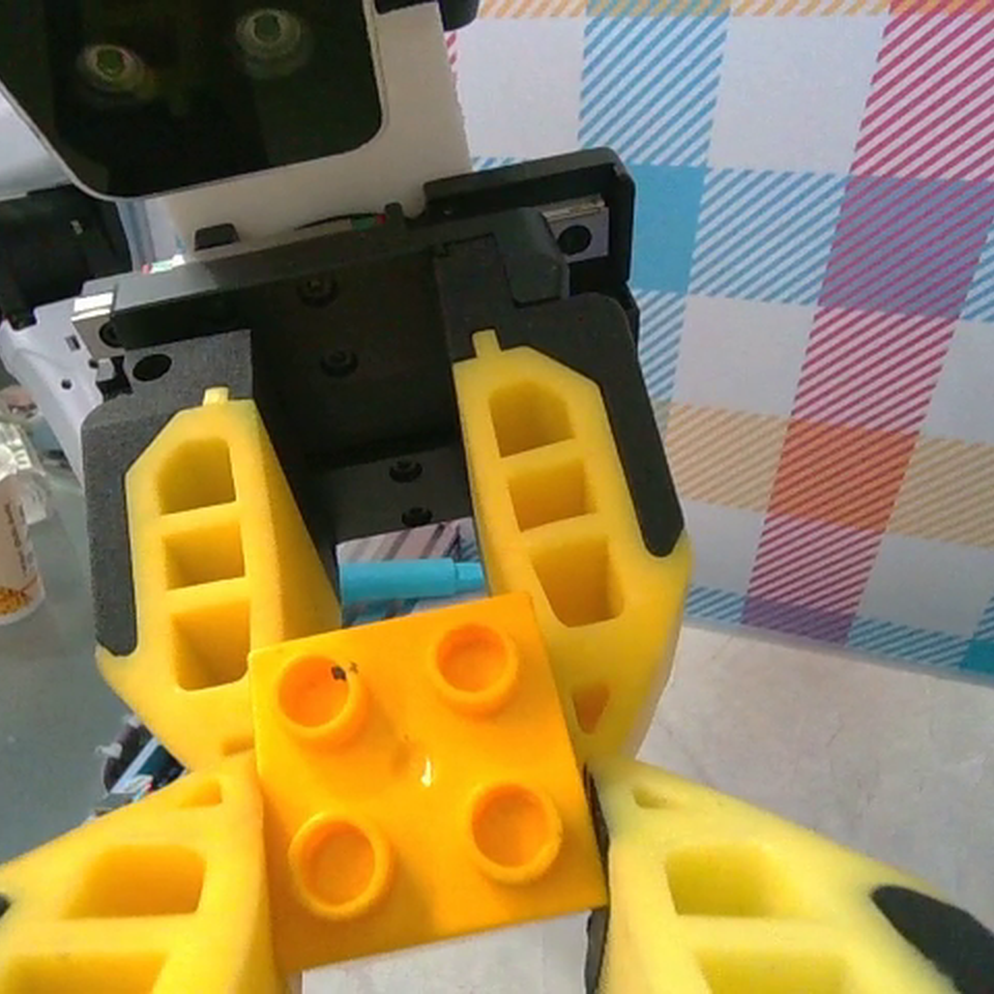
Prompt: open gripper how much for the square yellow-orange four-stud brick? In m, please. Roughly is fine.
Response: Roughly 0.03 metres

